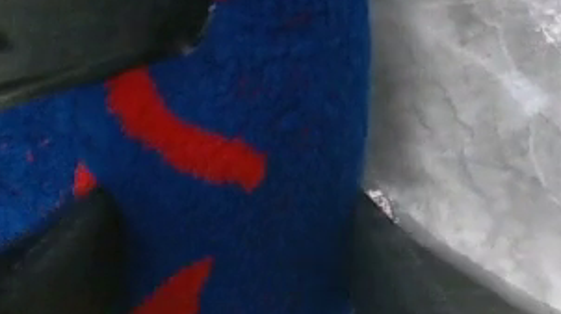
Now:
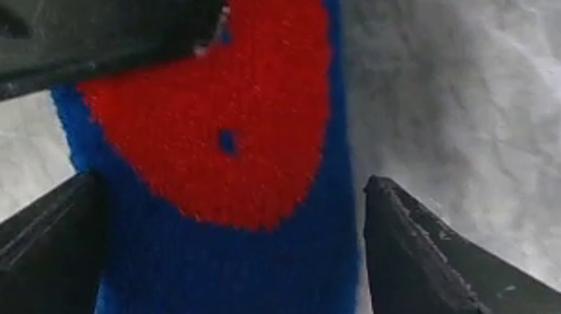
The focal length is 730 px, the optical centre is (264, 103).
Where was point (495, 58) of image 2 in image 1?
[458, 75]
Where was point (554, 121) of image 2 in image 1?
[523, 136]
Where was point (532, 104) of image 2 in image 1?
[499, 120]
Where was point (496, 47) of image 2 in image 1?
[459, 64]
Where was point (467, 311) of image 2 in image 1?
on the gripper
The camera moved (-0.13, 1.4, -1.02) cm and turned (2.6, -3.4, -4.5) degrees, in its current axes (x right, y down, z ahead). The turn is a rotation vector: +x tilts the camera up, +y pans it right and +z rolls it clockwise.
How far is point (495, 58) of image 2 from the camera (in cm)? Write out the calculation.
Match in image 1: (458, 75)
Lens distortion: small
Without the rotation = (458, 75) rotated by (-2.6, 3.4, 4.5) degrees = (505, 125)
Shift in y = 125 - 58 = 67 px
Pixels from centre = 125 - 103 = 22 px
Depth = (focal length * move down - pixels from centre * move ahead) / shift = (730 * 1.4 - 22 * (-1.02)) / 67 = (1022 - (-22.44)) / 67 = 1044.44 / 67 = 15.6 cm
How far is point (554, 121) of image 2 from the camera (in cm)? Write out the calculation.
Match in image 1: (523, 136)
Lens distortion: small
Without the rotation = (523, 136) rotated by (-2.6, 3.4, 4.5) degrees = (569, 193)
Shift in y = 193 - 121 = 72 px
Pixels from centre = 193 - 103 = 90 px
Depth = (focal length * move down - pixels from centre * move ahead) / shift = (730 * 1.4 - 90 * (-1.02)) / 72 = (1022 - (-91.8)) / 72 = 1113.8 / 72 = 15.5 cm
